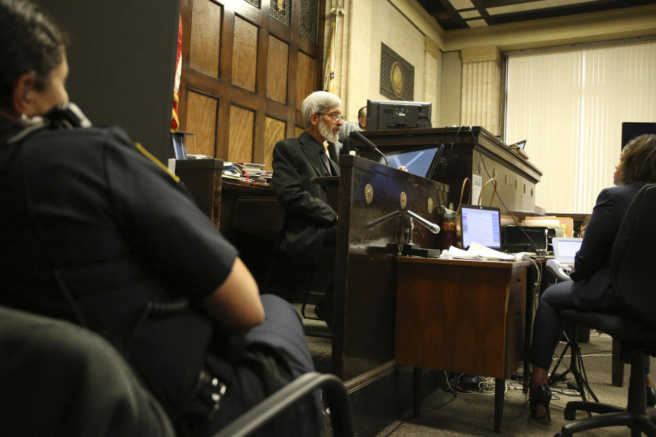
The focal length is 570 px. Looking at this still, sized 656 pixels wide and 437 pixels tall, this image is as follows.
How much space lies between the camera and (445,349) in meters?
2.22

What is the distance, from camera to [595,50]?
807 cm

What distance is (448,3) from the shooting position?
7.62 metres

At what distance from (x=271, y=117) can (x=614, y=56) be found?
535 cm

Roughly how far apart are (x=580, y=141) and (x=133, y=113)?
7.91 metres

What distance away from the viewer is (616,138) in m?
7.94

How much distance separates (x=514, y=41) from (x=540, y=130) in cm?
134

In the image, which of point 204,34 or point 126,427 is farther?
point 204,34

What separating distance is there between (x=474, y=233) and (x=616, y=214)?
84 cm

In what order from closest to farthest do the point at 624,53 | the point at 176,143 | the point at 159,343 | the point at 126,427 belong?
the point at 126,427 < the point at 159,343 < the point at 176,143 < the point at 624,53

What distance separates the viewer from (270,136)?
5406 mm

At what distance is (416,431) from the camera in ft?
7.23

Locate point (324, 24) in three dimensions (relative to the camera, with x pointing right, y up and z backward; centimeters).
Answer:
(-4, 206, -605)

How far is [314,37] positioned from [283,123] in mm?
1136

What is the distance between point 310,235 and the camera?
273 cm

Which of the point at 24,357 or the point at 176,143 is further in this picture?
the point at 176,143

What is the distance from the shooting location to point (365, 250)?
208 cm

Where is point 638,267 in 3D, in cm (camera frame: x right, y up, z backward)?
(104, -16, -191)

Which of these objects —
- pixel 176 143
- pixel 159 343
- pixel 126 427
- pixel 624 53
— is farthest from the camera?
pixel 624 53

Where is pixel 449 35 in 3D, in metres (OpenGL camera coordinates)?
(1.86, 2.81, -8.75)

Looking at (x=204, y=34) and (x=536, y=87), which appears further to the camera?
(x=536, y=87)

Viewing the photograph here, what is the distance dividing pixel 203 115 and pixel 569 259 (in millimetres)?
2949

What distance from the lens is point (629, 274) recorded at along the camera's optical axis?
1.93m
